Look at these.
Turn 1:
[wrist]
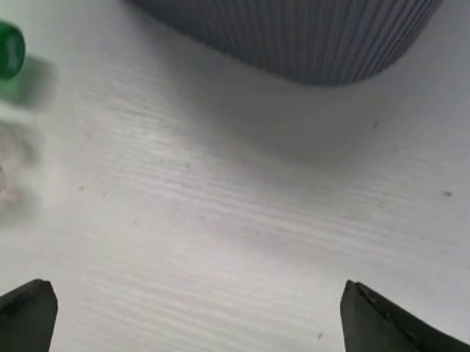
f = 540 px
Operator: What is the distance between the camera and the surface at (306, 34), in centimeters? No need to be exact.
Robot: 21
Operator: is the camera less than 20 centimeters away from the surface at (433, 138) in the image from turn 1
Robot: no
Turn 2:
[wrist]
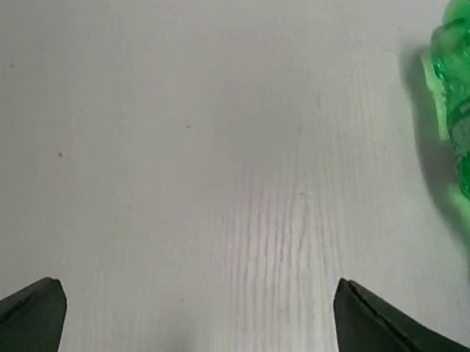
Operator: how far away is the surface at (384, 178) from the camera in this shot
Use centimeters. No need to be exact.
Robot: 30
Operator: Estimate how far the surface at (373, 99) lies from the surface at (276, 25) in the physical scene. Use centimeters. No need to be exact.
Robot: 7
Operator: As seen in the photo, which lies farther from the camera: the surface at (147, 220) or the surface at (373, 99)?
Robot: surface at (373, 99)
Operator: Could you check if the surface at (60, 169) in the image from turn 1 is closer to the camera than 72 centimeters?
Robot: yes
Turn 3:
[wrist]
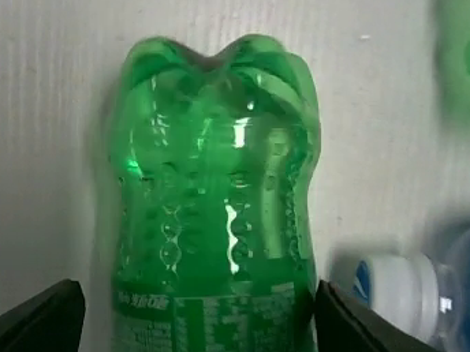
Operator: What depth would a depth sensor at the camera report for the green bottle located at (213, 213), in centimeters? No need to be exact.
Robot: 13
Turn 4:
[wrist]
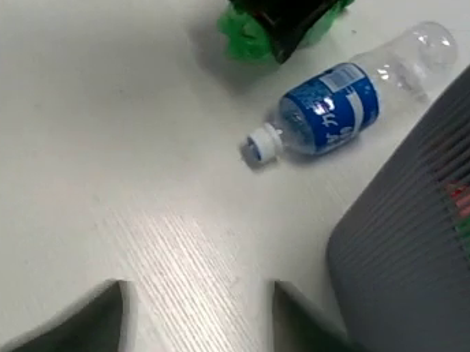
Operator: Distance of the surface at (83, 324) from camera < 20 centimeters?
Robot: yes
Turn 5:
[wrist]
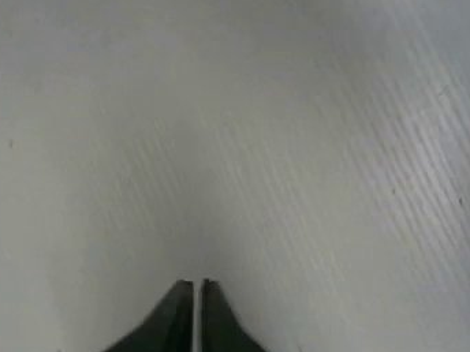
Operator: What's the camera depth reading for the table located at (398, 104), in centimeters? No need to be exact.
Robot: 24
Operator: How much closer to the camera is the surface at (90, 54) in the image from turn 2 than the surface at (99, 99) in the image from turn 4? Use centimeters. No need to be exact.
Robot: 19
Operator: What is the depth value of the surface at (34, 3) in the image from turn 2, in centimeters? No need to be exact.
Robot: 31
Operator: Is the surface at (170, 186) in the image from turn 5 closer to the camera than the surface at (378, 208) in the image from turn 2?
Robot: yes
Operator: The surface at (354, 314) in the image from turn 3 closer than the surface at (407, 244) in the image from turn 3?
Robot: yes
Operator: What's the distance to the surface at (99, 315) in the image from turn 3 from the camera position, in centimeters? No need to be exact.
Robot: 18
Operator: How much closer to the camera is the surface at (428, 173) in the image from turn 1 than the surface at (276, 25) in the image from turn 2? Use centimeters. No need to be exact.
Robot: 5
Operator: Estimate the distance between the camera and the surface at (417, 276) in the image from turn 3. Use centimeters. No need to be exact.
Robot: 17
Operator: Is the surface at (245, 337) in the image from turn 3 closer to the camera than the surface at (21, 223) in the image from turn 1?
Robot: yes
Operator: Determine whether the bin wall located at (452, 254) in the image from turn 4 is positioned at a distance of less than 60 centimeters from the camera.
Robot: yes
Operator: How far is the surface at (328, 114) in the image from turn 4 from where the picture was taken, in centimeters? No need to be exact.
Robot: 47
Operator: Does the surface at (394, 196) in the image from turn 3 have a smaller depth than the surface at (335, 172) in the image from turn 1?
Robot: yes
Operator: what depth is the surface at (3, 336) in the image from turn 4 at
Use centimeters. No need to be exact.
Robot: 39
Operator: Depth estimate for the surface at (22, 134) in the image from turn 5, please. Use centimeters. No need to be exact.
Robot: 26
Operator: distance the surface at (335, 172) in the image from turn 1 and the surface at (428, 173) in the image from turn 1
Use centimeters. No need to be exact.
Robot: 5
